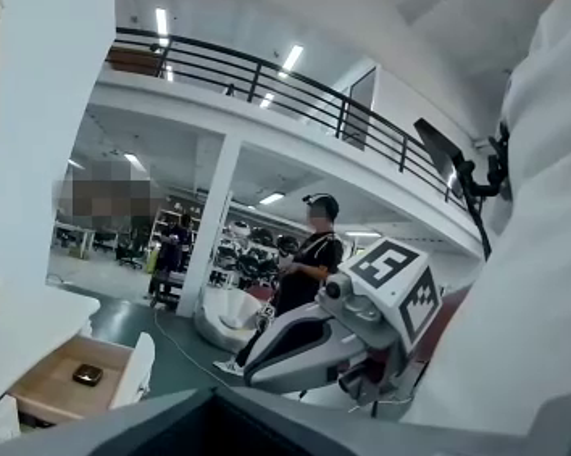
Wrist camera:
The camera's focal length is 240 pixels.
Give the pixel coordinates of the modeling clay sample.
I can't find the modeling clay sample in this picture.
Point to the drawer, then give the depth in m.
(57, 390), 0.32 metres
